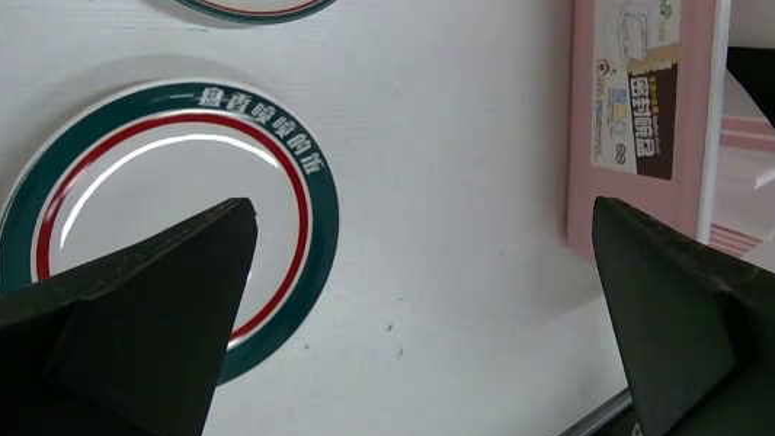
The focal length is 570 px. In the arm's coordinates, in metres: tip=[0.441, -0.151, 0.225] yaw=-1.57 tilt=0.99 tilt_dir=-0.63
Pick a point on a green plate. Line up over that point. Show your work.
Green plate: at (163, 175)
Where the gripper would land: (173, 138)
Offset right in the image ~ -0.006 m
Offset up in the image ~ -0.019 m
Image right, in the arm's axes = (cos(yaw), sin(yaw)) = (cos(-1.57), sin(-1.57)) = (0.001, -1.000)
Image up, in the arm's axes = (-sin(yaw), cos(yaw)) = (1.000, 0.001)
Move = offset right * image right + offset up * image up = -0.006 * (0.001, -1.000) + (-0.019) * (1.000, 0.001) = (-0.019, 0.006) m
New position = tip + move = (0.441, -0.151) + (-0.019, 0.006) = (0.422, -0.145) m
Distance to move = sqrt((-0.019)**2 + 0.006**2) = 0.01992 m
Lined up already (within 0.02 m)? 0.01992 < 0.02, so yes
